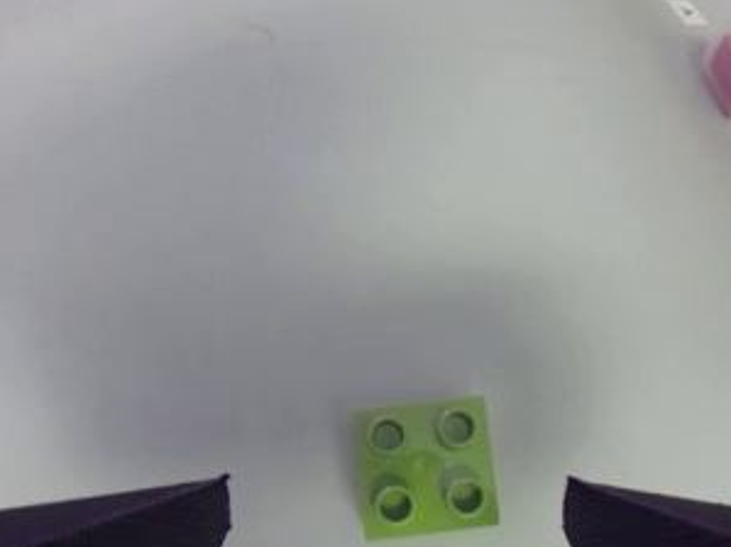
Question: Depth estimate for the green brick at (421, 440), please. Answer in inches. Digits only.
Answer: 5.0

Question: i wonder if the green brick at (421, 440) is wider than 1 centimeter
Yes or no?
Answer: Yes.

